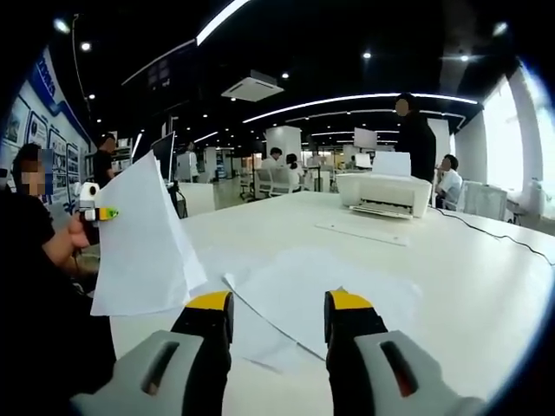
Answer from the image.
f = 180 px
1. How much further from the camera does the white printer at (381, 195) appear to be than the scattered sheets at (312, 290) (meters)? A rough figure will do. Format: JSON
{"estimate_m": 0.42}
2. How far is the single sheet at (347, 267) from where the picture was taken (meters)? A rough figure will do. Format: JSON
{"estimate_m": 0.32}
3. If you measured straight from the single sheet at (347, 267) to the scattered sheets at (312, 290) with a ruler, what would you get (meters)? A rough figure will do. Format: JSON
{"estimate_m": 0.10}
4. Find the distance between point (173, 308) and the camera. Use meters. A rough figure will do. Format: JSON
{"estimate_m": 0.21}
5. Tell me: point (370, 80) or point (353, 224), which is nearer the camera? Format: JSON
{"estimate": "point (353, 224)"}
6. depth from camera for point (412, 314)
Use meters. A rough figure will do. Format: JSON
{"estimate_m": 0.17}
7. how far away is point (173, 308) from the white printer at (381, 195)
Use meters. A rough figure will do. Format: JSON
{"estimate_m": 0.79}
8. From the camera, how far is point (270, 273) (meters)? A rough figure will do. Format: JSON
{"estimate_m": 0.32}
